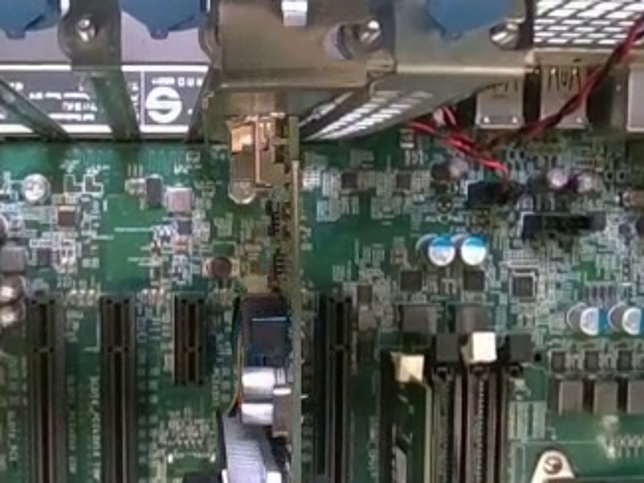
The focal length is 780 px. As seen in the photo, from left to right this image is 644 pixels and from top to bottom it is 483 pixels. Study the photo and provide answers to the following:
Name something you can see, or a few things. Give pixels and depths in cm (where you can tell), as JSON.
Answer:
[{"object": "motherboard", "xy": [143, 250], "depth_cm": 21.7}, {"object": "gpu", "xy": [260, 428]}]

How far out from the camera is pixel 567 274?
242mm

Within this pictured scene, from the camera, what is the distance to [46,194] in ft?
0.690

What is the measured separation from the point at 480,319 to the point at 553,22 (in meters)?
0.090

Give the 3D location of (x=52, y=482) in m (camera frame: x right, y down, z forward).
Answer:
(-0.076, 0.069, 0.212)

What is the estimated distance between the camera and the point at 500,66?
121mm

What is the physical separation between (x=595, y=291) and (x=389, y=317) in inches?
2.45

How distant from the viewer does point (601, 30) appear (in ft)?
0.603

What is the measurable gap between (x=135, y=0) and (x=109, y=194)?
122mm

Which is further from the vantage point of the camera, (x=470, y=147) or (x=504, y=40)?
(x=470, y=147)

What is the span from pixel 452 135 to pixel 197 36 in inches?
4.35

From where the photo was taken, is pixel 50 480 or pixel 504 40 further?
pixel 50 480

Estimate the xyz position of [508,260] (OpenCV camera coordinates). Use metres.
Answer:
(0.053, 0.006, 0.239)

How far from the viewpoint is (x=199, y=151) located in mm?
220

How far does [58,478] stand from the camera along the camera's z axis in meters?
0.212

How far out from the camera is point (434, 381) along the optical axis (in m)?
0.222

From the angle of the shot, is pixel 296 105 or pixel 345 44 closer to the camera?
pixel 345 44

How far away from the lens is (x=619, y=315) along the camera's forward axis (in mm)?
239
